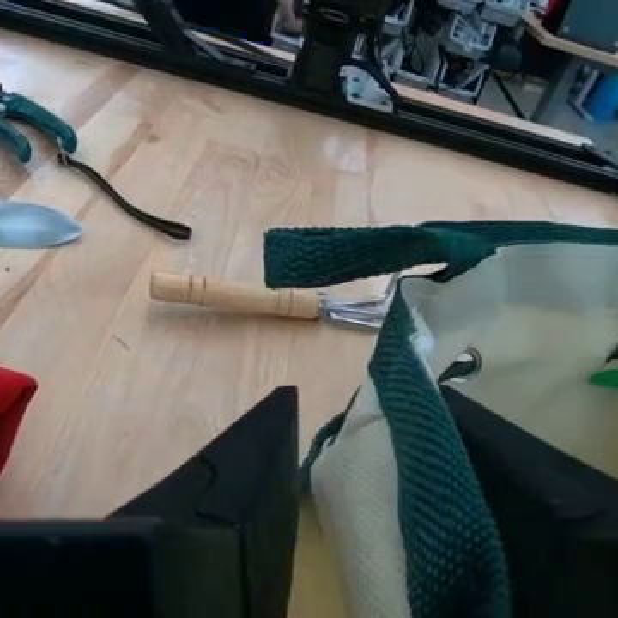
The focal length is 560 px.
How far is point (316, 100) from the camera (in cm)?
57.1
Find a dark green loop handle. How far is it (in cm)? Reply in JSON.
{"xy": [315, 256], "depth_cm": 11.5}
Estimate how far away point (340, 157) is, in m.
0.509
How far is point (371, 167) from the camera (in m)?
0.508
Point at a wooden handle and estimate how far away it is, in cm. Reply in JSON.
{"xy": [174, 289], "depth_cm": 29.4}
